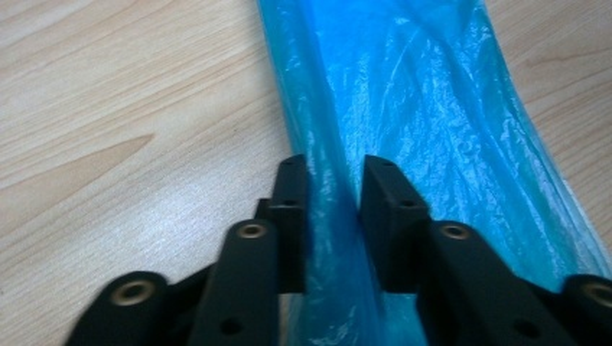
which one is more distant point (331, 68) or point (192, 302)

Point (331, 68)

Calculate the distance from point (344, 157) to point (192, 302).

2.4 in

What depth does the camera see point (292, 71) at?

4.3 in

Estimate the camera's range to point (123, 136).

4.7 in

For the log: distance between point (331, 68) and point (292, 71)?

0.7 in

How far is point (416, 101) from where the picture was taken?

4.4 in

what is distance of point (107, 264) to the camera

4.1 in

